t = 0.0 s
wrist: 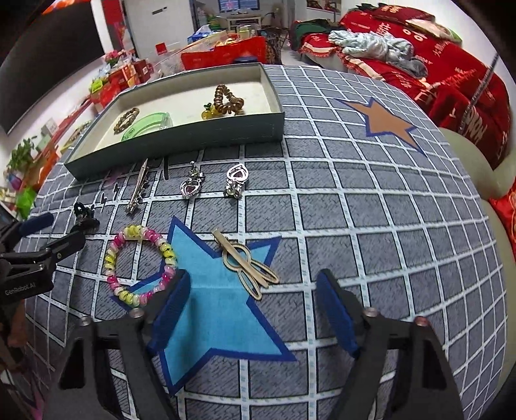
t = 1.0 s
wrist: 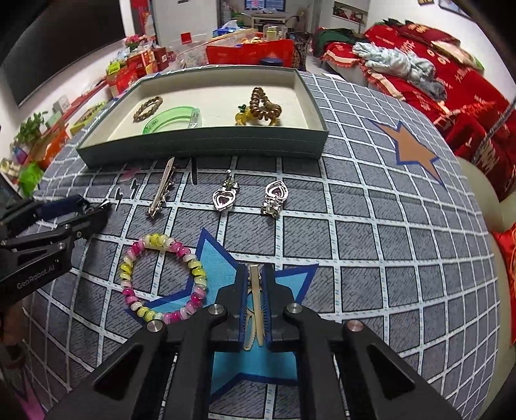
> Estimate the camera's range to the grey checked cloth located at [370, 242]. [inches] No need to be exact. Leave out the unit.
6
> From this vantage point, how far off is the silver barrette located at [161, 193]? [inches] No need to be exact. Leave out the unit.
6
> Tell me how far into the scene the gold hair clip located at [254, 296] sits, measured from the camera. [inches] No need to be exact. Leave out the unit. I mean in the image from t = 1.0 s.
5
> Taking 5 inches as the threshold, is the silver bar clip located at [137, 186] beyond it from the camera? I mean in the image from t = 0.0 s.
Yes
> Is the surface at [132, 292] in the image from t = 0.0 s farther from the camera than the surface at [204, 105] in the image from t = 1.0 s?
No
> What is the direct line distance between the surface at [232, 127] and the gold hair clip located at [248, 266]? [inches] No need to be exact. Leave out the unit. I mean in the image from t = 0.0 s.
5
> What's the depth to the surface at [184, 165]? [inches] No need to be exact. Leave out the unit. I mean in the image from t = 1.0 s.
7
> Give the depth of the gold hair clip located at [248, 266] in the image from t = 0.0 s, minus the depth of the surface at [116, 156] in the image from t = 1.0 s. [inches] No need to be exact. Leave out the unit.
-2
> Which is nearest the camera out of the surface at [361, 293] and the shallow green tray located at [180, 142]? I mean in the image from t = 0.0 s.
surface at [361, 293]
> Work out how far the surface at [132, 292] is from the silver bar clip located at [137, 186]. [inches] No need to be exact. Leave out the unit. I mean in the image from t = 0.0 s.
4
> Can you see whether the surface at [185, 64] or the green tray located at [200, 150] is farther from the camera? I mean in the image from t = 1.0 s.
surface at [185, 64]
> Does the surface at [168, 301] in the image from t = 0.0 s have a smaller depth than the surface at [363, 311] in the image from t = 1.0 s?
Yes
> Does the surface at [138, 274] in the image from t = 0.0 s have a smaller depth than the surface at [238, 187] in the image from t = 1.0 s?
Yes
